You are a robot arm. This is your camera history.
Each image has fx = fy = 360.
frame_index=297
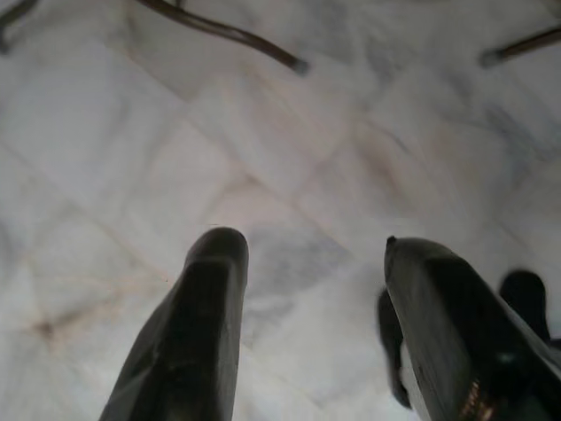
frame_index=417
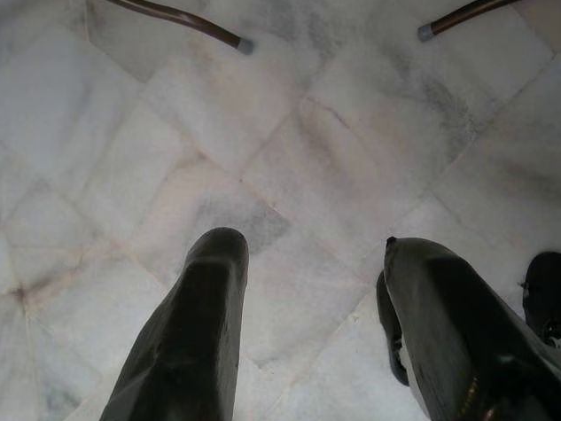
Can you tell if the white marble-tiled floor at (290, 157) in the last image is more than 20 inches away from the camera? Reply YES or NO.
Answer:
YES.
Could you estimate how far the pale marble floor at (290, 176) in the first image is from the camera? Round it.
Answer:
25 inches.
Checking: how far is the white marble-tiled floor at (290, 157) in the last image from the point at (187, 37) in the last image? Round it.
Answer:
13 inches.
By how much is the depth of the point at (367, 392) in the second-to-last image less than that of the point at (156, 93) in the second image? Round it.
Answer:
5 inches.
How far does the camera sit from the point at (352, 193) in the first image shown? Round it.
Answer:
24 inches.
